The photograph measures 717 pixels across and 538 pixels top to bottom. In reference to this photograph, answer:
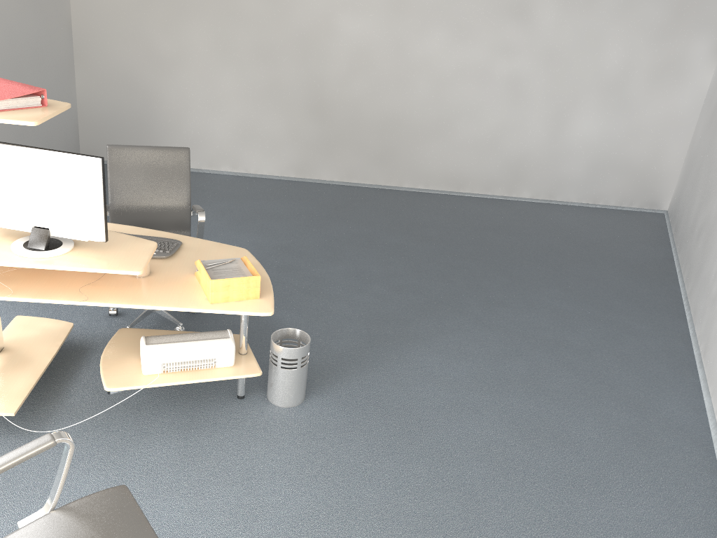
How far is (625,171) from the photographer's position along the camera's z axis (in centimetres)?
748

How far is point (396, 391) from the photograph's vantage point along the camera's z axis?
356 cm

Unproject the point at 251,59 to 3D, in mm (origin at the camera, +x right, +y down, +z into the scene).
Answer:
(-1134, -2219, 6592)

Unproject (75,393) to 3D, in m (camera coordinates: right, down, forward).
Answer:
(-1.46, 0.64, 3.21)

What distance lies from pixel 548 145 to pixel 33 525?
6.68 meters

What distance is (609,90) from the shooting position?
7.05m

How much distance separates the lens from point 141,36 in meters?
6.41

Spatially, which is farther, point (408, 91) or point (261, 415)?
point (408, 91)

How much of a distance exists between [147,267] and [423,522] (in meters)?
1.69

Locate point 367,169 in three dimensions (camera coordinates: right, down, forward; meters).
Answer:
(0.10, -1.15, 7.20)

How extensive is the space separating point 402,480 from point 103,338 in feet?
6.50

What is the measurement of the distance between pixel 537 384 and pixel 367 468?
137 centimetres

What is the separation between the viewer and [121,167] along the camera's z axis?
3.75m

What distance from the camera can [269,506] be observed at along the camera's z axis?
2668 mm

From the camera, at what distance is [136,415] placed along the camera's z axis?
3.11m

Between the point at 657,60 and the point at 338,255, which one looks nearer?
the point at 338,255

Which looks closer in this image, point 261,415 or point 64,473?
point 64,473

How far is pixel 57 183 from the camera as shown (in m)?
2.57

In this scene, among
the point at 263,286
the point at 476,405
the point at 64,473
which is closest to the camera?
the point at 64,473

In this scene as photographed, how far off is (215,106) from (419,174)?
242 centimetres

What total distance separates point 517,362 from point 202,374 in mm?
2049

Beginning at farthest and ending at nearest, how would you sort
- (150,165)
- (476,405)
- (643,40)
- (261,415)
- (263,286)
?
(643,40) → (150,165) → (476,405) → (261,415) → (263,286)

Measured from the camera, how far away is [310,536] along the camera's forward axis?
255cm
